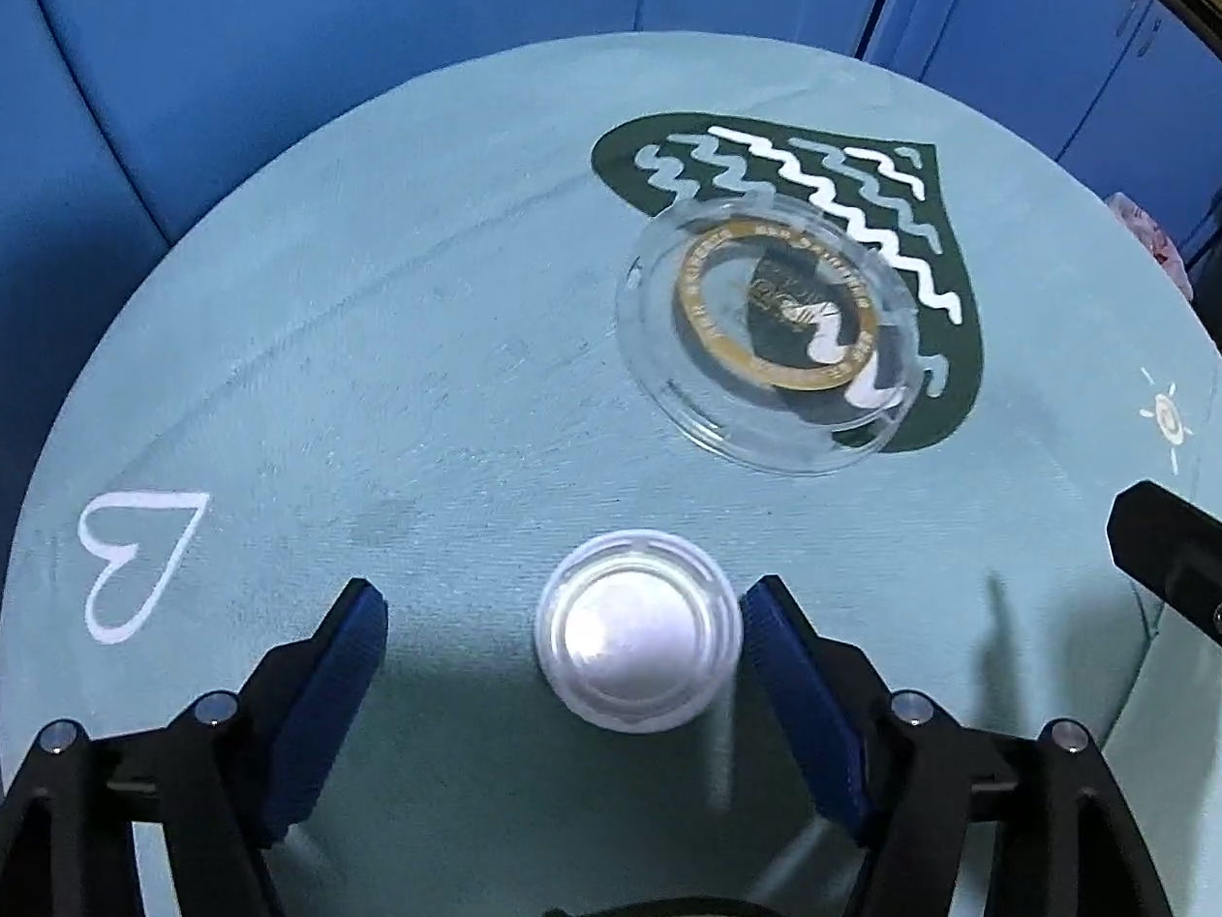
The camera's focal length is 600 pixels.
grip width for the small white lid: 42 mm.
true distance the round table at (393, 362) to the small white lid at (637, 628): 88 mm.
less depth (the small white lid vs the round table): The small white lid.
